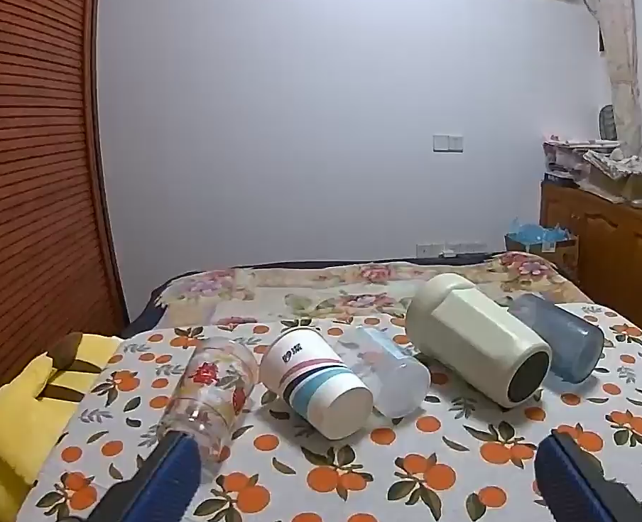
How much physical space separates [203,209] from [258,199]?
30.1 cm

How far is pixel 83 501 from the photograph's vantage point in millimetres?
259

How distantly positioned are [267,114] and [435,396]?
1.991 metres

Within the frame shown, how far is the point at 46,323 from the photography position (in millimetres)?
891

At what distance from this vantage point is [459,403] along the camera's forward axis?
36.9cm

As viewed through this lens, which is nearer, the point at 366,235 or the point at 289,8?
the point at 289,8

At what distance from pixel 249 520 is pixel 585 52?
2795mm

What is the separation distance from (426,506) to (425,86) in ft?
7.245

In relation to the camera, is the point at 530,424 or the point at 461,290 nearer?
the point at 530,424

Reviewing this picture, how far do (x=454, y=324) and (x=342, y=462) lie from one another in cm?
16.3

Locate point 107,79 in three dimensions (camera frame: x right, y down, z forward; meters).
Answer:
(-1.156, -0.994, 2.005)

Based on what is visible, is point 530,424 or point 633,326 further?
point 633,326

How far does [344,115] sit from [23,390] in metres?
1.962

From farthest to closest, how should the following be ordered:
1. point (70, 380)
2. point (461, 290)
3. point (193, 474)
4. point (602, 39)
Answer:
point (602, 39) > point (70, 380) > point (461, 290) > point (193, 474)

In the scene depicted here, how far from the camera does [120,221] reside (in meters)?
2.242

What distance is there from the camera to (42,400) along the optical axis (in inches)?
20.62

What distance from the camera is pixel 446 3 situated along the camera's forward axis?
197.5 cm

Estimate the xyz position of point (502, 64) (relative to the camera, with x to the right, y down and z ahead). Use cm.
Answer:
(95.3, -111.2, 207.9)

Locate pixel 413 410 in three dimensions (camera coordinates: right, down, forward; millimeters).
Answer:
(81, 131, 363)

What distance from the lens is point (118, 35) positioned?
6.343 feet

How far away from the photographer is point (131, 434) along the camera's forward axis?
341mm

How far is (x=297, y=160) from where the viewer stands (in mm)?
2209

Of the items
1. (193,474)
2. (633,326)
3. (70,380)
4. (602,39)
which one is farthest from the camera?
(602,39)
